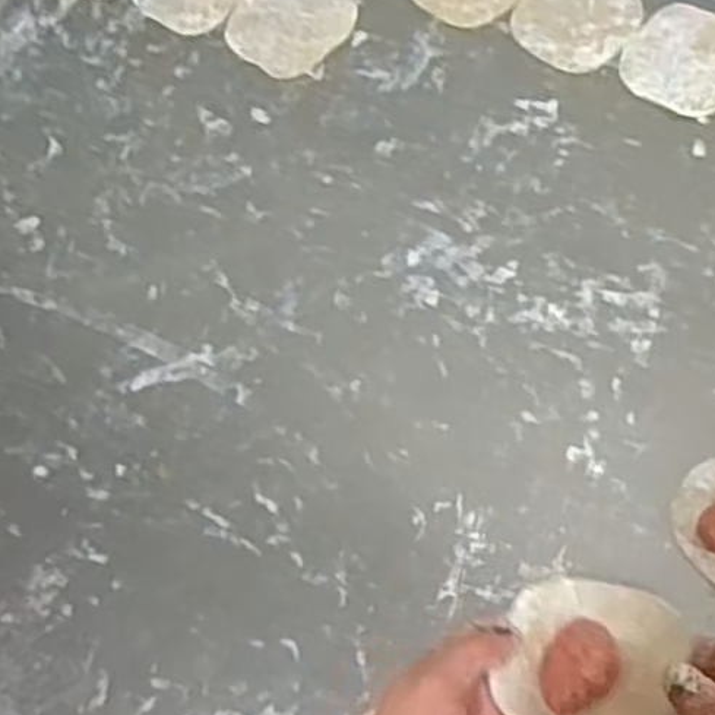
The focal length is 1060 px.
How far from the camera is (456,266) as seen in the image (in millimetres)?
643

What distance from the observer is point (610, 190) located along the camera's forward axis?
2.134 feet

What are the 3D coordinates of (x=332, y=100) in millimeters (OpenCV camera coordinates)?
(-12, -160, 719)

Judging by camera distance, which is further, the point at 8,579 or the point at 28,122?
the point at 28,122

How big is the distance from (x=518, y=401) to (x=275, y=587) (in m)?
0.167

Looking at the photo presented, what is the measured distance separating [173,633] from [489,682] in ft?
0.593

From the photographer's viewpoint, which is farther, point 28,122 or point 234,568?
point 28,122

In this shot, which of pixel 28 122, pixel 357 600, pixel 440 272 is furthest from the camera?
pixel 28 122

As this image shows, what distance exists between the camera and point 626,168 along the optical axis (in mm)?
658

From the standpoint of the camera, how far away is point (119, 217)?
2.294ft

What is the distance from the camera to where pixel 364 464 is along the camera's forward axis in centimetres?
59.1

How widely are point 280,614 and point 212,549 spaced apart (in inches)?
2.11

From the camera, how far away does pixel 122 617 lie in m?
0.570

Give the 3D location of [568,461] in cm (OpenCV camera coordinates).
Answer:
(11.5, 5.6, 57.1)

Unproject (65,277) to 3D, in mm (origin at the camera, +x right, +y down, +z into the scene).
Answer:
(-170, -44, 685)

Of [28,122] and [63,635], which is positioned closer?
[63,635]

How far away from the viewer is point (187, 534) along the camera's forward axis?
0.587 meters

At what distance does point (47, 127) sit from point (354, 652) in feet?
1.312

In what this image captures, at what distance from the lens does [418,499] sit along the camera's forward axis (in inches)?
22.55

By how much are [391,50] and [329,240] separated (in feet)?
0.488

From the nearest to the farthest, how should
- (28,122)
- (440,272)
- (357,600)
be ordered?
(357,600)
(440,272)
(28,122)

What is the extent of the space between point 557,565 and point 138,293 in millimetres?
298

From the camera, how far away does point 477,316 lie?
2.051 feet
